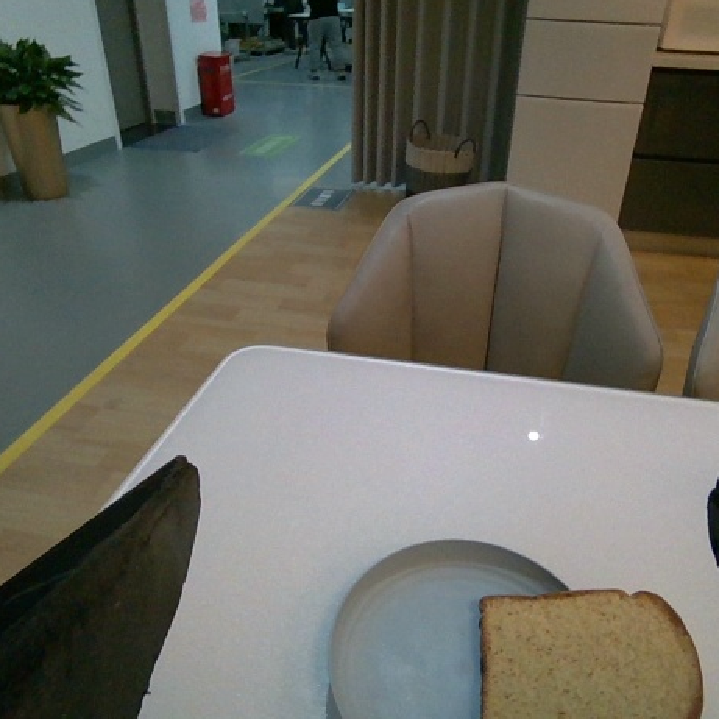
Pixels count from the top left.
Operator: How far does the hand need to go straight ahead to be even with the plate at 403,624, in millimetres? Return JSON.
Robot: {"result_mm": 226}
